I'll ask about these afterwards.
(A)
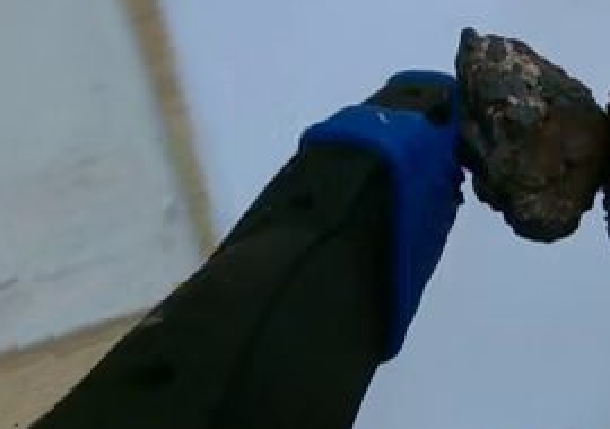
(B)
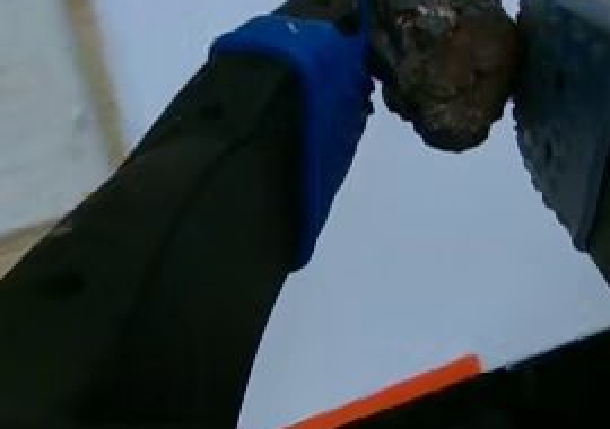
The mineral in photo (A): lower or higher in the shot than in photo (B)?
lower
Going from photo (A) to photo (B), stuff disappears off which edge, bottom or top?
top
